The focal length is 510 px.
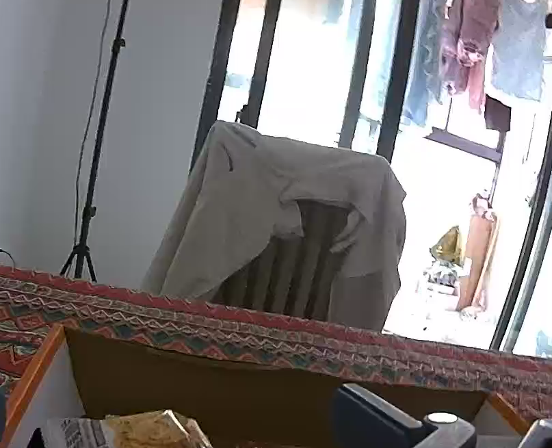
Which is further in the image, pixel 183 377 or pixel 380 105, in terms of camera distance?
pixel 380 105

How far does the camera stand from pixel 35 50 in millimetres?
1469

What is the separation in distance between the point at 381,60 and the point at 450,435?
2137mm

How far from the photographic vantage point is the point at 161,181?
5.998 ft

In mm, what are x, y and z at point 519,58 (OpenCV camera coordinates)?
(1583, -1046, 2872)

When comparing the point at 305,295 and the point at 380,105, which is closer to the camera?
the point at 305,295

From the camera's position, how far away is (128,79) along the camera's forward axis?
1726 millimetres

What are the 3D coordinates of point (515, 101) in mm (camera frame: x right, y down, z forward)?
(1593, -803, 3028)

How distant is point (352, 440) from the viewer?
121 mm

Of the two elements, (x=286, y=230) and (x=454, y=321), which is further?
(x=454, y=321)

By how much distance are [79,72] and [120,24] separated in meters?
0.270

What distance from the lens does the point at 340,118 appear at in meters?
2.078

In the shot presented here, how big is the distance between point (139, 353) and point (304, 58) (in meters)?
1.887

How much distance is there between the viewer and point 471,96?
3.282m

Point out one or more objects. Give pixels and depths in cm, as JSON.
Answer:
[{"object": "lamp stand", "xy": [107, 81], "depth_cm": 154.7}, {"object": "open cardboard box", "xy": [66, 389], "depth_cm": 27.9}, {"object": "beige jacket", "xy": [278, 218], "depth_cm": 115.6}]

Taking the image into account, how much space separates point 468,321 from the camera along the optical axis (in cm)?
370.0

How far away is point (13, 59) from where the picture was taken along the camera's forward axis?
128.7 cm

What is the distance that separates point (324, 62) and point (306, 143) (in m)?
0.978
